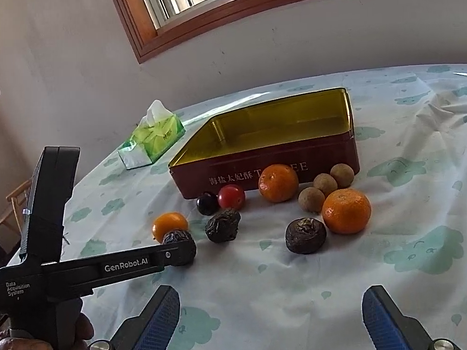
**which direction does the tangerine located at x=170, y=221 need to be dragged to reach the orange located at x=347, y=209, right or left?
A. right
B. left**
A

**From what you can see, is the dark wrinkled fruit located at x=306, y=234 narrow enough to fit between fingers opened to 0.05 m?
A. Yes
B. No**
A

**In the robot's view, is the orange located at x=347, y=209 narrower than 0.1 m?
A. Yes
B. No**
A

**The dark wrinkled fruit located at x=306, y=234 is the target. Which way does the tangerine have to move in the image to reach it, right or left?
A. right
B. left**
A

